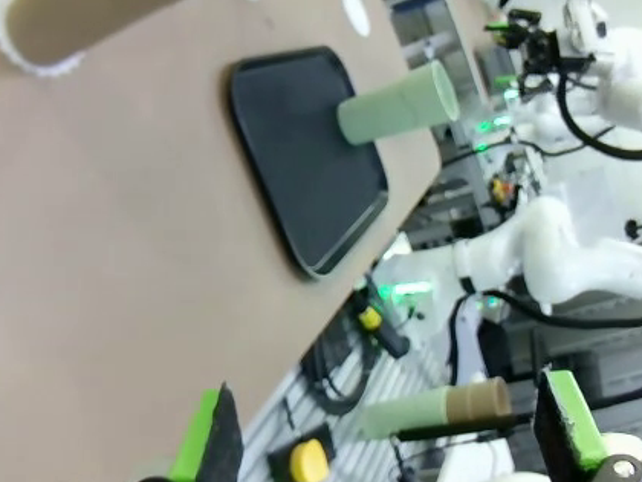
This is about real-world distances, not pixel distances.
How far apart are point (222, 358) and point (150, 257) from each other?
110 millimetres

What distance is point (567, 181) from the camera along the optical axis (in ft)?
8.456

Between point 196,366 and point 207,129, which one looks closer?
point 196,366

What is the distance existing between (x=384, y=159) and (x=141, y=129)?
1.791ft

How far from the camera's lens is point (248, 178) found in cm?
57.2

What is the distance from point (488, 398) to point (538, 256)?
31.1 cm

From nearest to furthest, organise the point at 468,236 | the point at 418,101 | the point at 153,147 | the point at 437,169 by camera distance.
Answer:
the point at 153,147
the point at 418,101
the point at 437,169
the point at 468,236

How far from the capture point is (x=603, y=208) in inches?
94.87

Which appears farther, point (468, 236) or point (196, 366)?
point (468, 236)

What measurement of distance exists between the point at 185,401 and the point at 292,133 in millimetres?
363

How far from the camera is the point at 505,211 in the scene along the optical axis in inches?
100.58

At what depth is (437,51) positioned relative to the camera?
2408 millimetres

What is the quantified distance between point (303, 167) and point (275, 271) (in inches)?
6.25

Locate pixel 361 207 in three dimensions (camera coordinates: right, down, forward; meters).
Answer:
(0.058, -0.048, 0.795)

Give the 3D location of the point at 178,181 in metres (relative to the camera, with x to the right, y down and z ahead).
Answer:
(-0.125, -0.051, 0.477)

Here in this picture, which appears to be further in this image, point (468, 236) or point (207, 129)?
point (468, 236)

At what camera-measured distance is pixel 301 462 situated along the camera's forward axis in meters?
0.716

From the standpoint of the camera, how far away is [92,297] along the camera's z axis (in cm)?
37.1

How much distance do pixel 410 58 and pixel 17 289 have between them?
2.340m

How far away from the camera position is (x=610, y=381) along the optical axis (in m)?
3.807

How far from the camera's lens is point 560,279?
981 mm

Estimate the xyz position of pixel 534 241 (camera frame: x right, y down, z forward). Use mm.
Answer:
(409, 4, 1023)

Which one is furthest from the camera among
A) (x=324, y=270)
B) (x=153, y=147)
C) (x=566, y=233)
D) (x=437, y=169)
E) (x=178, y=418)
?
(x=437, y=169)
